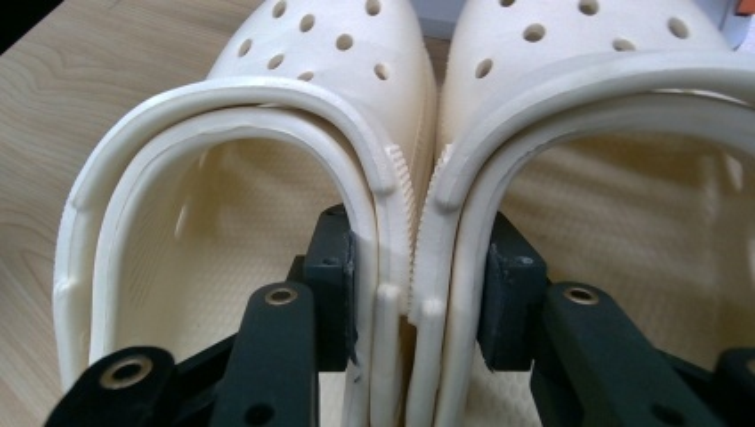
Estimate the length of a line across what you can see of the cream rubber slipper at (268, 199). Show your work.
Real span ≈ 7.8 cm
Edges: (78, 176), (414, 218)
Apparent span = √((414 - 78)² + (218 - 176)²) = 339 px
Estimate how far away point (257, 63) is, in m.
0.12
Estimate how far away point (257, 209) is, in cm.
17.7
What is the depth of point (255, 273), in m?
0.17
